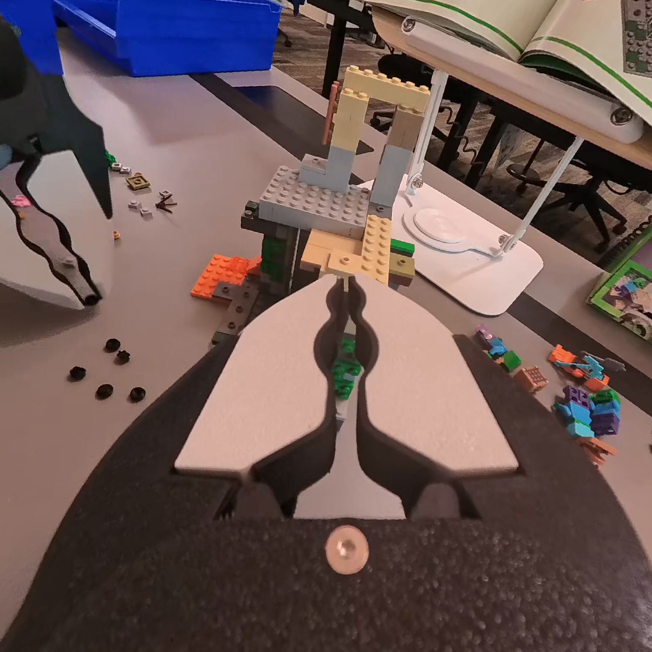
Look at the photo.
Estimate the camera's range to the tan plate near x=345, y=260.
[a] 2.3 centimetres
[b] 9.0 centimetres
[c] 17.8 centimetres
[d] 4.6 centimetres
[c]
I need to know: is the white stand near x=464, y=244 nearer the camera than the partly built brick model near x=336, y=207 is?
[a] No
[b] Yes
[a]
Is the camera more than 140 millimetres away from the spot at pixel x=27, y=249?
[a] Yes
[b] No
[a]
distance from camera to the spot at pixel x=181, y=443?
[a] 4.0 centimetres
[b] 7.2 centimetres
[b]
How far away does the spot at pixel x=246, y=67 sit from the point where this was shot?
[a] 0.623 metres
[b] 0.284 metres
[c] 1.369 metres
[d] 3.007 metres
[a]
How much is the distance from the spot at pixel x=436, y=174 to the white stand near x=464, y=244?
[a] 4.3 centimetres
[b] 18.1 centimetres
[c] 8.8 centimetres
[b]
